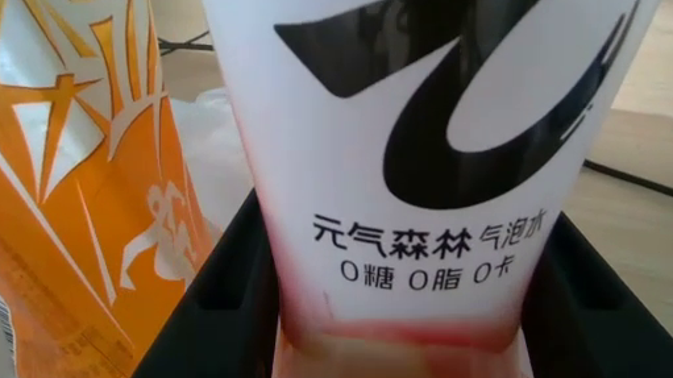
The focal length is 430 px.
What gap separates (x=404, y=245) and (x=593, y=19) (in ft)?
0.123

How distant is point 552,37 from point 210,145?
0.202 metres

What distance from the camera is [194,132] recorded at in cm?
23.3

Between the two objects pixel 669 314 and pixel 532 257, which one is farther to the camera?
pixel 669 314

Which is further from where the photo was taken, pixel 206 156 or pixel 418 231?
pixel 206 156

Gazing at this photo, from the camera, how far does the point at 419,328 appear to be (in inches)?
3.01

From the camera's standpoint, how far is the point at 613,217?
21.9cm

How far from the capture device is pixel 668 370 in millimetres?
65

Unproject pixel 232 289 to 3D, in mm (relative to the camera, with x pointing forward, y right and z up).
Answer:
(90, -21, -21)

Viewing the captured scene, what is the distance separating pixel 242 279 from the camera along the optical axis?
0.091 meters

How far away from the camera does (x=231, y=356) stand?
0.073 metres

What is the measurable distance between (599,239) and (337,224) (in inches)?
7.64

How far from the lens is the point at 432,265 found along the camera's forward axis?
6.7 cm

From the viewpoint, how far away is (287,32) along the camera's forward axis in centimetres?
5.0

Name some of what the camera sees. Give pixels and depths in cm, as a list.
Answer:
- bottle [431,132]: 5.3 cm

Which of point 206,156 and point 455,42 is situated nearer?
point 455,42

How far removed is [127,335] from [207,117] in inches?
5.30

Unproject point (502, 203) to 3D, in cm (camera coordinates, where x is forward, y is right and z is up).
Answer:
(6.1, 2.4, -0.2)
